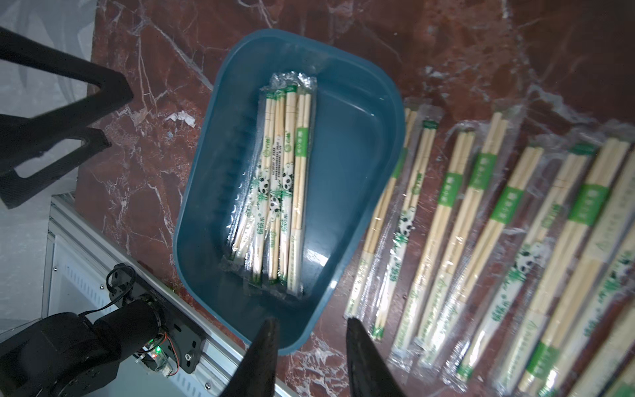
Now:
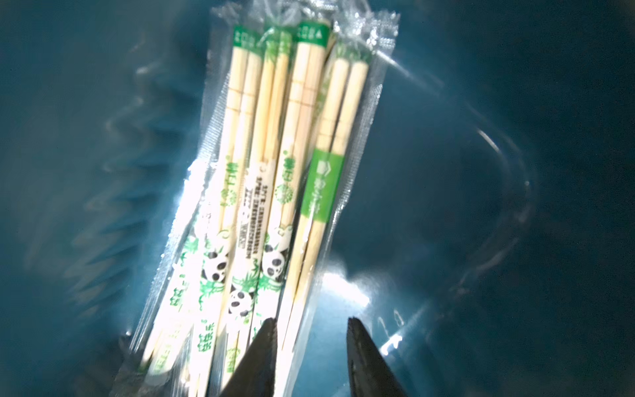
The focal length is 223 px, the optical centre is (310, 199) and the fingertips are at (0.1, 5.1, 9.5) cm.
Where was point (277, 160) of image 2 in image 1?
[284, 135]
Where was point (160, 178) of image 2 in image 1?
[243, 153]
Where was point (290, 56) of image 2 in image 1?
[284, 97]
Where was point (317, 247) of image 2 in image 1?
[304, 169]
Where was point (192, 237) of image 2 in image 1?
[254, 177]
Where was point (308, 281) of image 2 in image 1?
[300, 187]
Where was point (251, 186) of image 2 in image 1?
[274, 146]
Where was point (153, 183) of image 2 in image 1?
[240, 156]
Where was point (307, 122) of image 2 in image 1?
[293, 118]
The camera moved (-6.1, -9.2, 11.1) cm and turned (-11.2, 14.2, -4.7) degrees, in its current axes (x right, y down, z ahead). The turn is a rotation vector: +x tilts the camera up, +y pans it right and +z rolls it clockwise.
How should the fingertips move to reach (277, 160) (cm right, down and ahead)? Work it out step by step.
Same point in image 1: (284, 135)
Lens distortion: small, but non-square pixels can throw off triangulation
Estimated depth ≈ 8.7 cm
Right of the camera = (x - centre x) × depth / focal length = (277 - 310) × 8.7 / 223 = -1.3 cm
Down from the camera = (y - centre y) × depth / focal length = (160 - 199) × 8.7 / 223 = -1.5 cm
From the fingertips = (right, down, depth) - fingertips = (-1.3, -1.5, 8.7) - (0.1, 5.1, 9.5) = (-1.4, -6.6, -0.8) cm
Between the fingers? no
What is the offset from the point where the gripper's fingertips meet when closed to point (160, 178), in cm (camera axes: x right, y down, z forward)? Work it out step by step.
Same point in image 1: (243, 153)
Lens distortion: small, but non-square pixels can throw off triangulation
Estimated depth ≈ 9.8 cm
Right of the camera = (x - centre x) × depth / focal length = (160 - 310) × 9.8 / 223 = -6.6 cm
Down from the camera = (y - centre y) × depth / focal length = (178 - 199) × 9.8 / 223 = -0.9 cm
From the fingertips = (right, down, depth) - fingertips = (-6.6, -0.9, 9.8) - (0.1, 5.1, 9.5) = (-6.7, -6.0, 0.3) cm
Between the fingers? no
